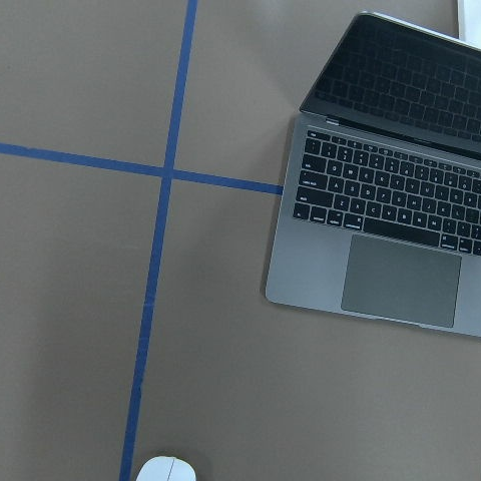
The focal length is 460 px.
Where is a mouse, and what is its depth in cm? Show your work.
Location: (170, 465)
Opposite edges: (141, 468), (191, 468)
Size in the image = 191 - 141 = 50 px
Physical size ≈ 4.7 cm
Depth = focal length × physical size / size in the image = 460 × 4.7 / 50 = 43.2 cm
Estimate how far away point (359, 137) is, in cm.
53.2
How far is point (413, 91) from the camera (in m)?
0.420
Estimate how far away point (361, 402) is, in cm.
51.1
